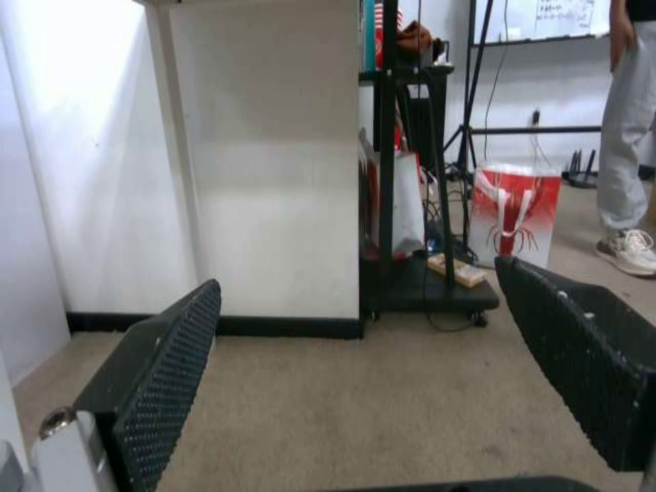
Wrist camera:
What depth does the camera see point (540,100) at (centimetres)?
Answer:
Close to 263.5 cm.
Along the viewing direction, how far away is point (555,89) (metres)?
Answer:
It's about 2.607 m away.
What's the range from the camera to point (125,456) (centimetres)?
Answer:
Estimated at 6.6 cm.
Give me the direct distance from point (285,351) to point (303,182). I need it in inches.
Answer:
My estimate is 13.6 in.
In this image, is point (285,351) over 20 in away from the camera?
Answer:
Yes.
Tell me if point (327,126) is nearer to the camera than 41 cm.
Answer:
No.
